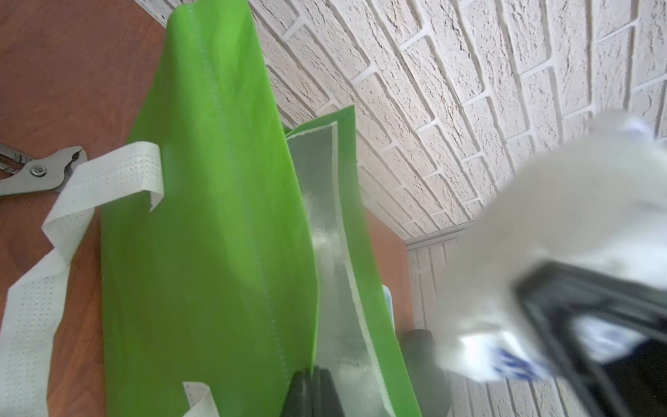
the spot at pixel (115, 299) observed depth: 0.225 m
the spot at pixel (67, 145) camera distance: 0.266 m
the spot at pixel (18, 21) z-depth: 0.270 m
